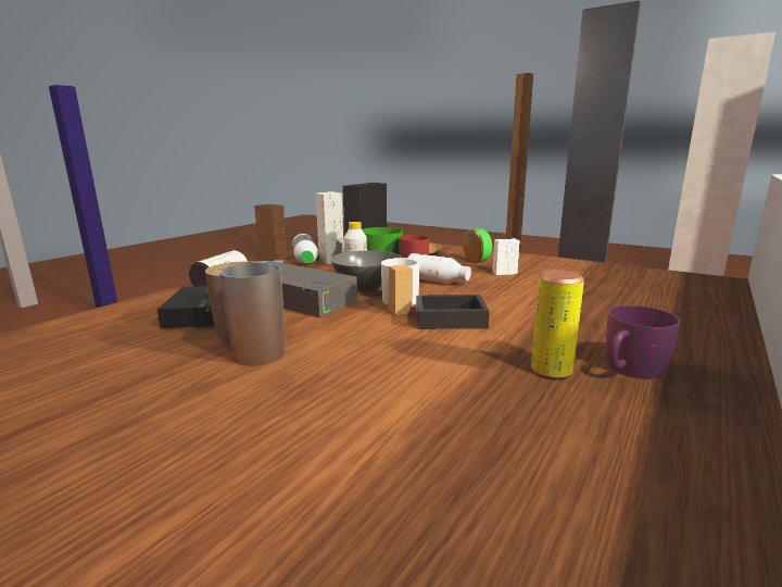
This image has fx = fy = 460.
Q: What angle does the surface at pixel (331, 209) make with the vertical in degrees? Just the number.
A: 0
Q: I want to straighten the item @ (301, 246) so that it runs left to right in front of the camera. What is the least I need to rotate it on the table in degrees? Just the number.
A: 76
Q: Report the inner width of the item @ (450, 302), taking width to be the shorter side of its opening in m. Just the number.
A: 0.071
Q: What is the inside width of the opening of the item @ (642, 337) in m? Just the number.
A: 0.080
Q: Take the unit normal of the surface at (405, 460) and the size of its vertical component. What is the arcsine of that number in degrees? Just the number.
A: 90
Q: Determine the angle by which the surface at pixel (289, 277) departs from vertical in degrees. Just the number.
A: 90
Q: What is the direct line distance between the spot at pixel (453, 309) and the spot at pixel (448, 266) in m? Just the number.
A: 0.174
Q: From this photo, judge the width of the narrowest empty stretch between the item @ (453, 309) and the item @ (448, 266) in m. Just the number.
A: 0.139
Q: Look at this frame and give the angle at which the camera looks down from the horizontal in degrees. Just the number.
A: 18
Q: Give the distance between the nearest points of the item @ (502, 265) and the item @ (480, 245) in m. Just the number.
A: 0.065
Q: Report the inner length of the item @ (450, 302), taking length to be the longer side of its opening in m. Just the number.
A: 0.098
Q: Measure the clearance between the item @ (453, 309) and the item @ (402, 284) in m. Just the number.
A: 0.007
